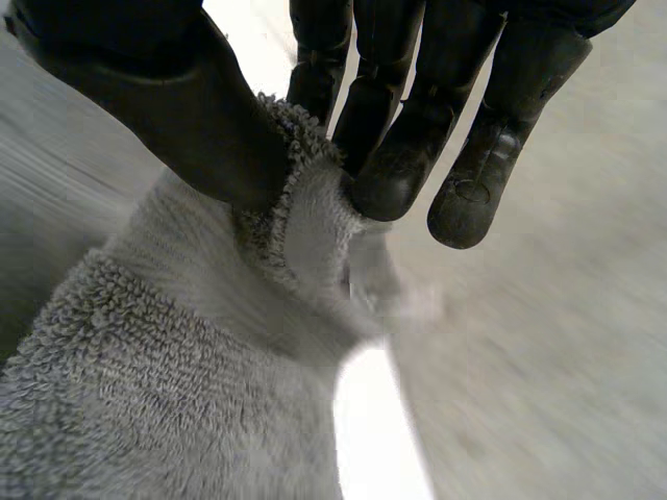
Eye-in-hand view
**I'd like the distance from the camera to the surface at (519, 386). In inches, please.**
It's roughly 21.3 inches from the lens.

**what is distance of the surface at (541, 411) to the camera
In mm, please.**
528 millimeters, roughly.

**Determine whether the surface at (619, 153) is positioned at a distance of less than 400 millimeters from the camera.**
No.

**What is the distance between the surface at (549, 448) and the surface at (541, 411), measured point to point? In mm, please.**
About 44 millimeters apart.

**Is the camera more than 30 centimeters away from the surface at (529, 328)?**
Yes.

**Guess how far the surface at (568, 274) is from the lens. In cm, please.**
The surface at (568, 274) sits about 54.4 centimeters away.

